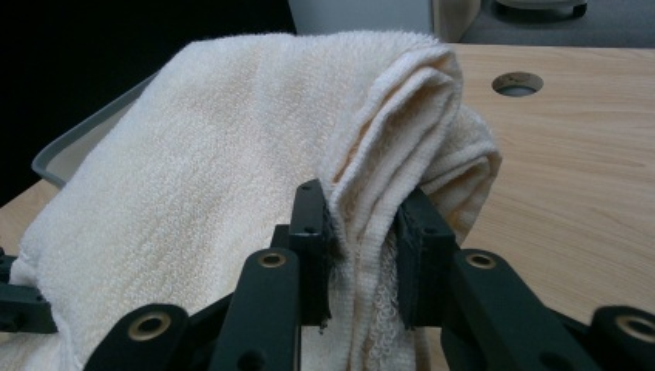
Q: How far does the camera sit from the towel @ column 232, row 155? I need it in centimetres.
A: 14.5 cm
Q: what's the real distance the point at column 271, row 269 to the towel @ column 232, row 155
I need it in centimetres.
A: 8.8 cm
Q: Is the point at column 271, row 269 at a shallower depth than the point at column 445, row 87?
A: Yes
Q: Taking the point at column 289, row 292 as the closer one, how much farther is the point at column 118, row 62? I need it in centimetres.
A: 96.3 cm
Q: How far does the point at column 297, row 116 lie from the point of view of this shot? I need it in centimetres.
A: 12.4 cm
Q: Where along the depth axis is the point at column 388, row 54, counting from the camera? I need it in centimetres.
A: 9.4 cm
